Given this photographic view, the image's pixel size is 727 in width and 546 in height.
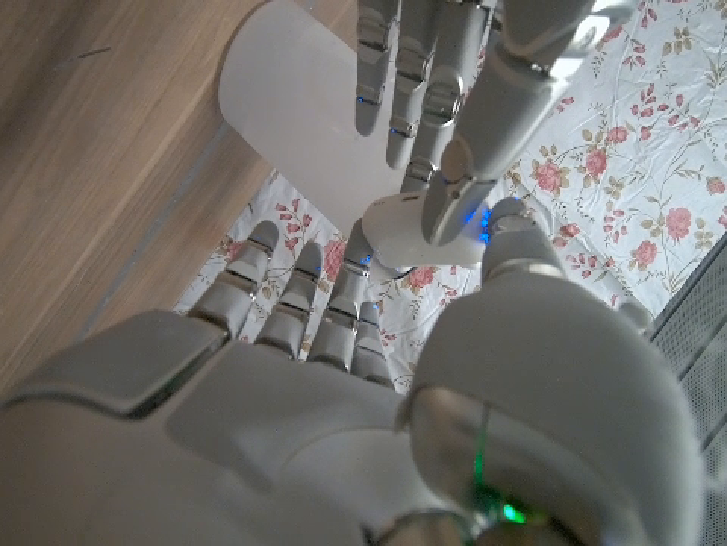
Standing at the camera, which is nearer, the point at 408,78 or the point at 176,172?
the point at 408,78

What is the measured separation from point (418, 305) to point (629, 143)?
0.545 m

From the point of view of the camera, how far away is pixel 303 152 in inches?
13.41

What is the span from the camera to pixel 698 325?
1371mm

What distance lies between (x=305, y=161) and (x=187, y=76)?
120 mm

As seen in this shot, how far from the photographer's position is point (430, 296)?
738 millimetres

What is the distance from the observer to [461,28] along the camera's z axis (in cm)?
15.8

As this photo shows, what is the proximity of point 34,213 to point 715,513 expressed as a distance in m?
1.697

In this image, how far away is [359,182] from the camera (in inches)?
13.12

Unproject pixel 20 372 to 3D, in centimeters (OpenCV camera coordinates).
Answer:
(-36.7, 9.8, 35.0)

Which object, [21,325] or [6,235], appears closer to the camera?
[6,235]

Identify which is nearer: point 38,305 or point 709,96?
point 38,305

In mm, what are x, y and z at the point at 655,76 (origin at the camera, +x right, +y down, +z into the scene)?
(602, -373, 719)

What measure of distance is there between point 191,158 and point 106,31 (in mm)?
179

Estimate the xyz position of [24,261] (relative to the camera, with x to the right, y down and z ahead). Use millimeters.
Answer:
(-272, -8, 265)

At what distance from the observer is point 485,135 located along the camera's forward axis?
11.3 centimetres

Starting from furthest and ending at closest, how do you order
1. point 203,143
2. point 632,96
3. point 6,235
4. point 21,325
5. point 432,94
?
1. point 632,96
2. point 203,143
3. point 21,325
4. point 6,235
5. point 432,94

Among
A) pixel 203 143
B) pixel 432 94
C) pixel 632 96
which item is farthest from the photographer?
pixel 632 96

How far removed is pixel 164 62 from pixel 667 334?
1.896m

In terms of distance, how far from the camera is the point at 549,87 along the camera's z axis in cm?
10.0

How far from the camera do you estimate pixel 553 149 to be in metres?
0.725

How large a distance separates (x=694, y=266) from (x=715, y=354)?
822 mm

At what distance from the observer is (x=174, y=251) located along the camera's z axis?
1.643 feet
